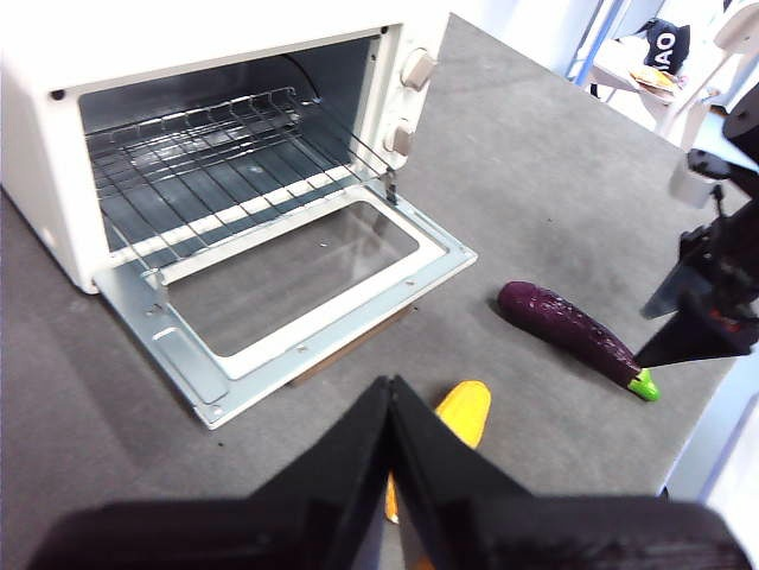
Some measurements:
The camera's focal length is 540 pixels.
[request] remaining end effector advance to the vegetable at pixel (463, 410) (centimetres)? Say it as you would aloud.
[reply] twenty-four centimetres
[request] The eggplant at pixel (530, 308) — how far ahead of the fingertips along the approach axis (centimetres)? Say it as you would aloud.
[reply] thirty-seven centimetres
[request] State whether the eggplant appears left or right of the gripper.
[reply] right
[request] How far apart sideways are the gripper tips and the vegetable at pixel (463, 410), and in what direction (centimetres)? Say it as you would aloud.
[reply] right by six centimetres
